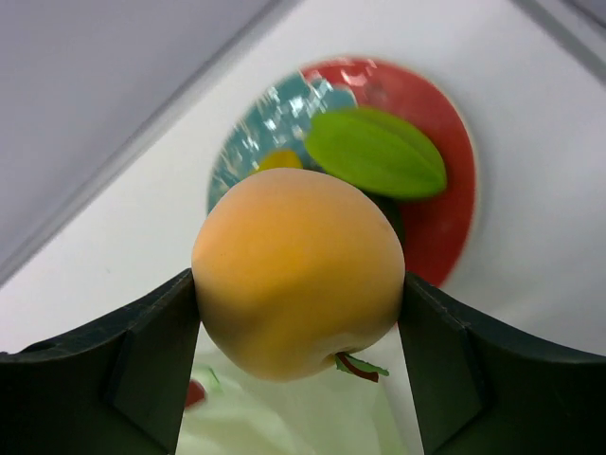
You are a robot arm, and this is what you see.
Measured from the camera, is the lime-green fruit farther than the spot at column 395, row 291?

Yes.

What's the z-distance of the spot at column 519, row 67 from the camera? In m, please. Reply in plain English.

Roughly 0.251 metres from the viewpoint.

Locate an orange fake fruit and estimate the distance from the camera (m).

column 295, row 256, 0.110 metres

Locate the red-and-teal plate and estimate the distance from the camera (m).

column 453, row 213, 0.232 metres

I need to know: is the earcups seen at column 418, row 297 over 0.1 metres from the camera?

I can't find the earcups in this picture.

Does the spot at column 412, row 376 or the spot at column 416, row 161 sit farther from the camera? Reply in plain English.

The spot at column 416, row 161, it's more distant.

